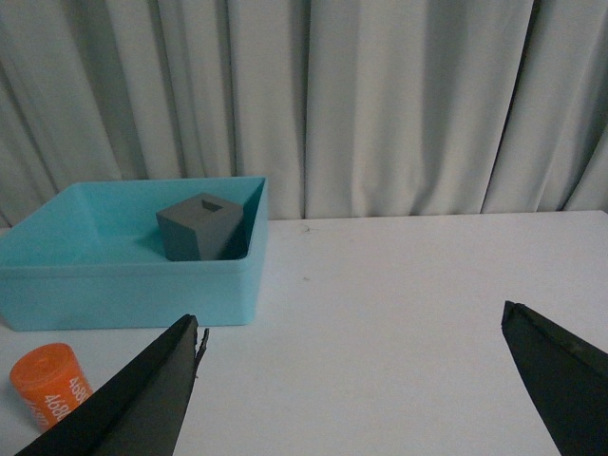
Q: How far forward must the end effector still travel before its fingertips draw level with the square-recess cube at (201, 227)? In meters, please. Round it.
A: 0.36
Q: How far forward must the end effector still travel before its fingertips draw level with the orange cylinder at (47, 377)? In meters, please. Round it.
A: 0.13
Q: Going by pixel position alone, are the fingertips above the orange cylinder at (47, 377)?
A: yes
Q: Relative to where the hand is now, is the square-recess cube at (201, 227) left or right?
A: left
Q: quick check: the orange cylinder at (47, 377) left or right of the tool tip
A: left
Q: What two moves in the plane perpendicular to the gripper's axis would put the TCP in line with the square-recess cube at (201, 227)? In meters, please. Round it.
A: left by 0.15 / down by 0.18
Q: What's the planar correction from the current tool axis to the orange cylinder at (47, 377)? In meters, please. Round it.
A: left by 0.22 / down by 0.19
